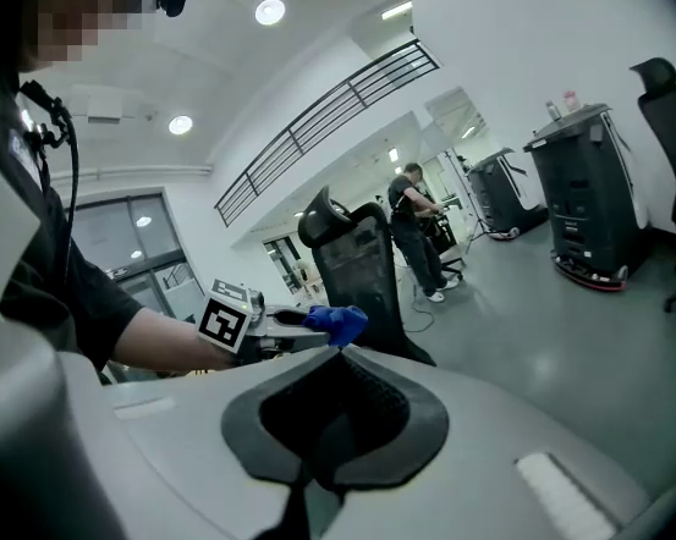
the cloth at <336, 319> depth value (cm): 28
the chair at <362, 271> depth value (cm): 59
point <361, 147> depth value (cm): 300
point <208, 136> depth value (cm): 342
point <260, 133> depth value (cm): 343
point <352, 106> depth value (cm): 263
